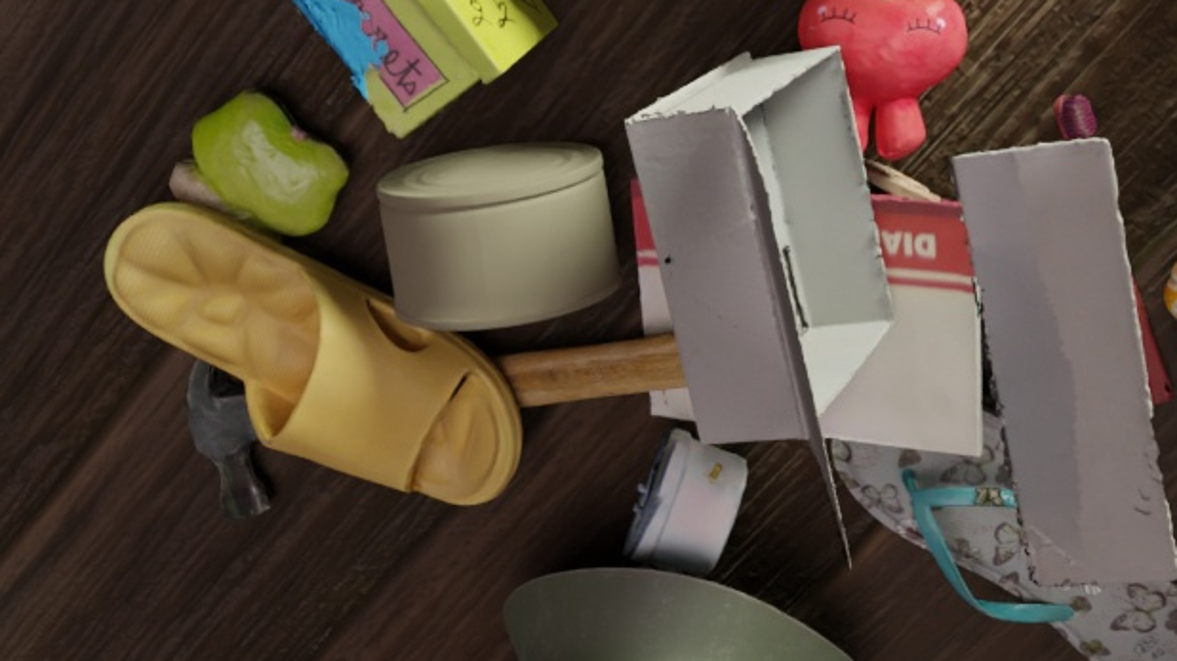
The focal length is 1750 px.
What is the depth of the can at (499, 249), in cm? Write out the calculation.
Endpoints: (382, 234), (614, 234)
Physical span: about 12.8 cm
Span in pixels = 614 - 382 = 232 px
Distance = focal length * physical span / span in pixels = 1750 * 12.8 / 232 = 96.6 cm
